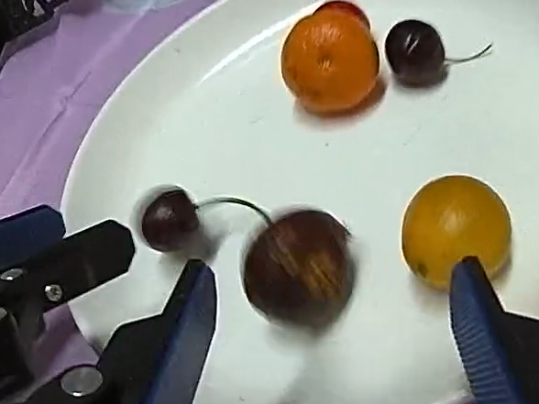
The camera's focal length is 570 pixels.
Prompt: Which is the more distant of the small orange near (332, 58) and the dark brown fruit near (296, 265)? Tell me briefly.
Response: Probably the small orange.

Prompt: What gripper opening do I need for the dark brown fruit near (296, 265)? Tell me briefly.
Response: About 36mm.

Prompt: For a 20mm opening, is the small orange near (332, 58) narrow enough? (yes/no)
Response: no

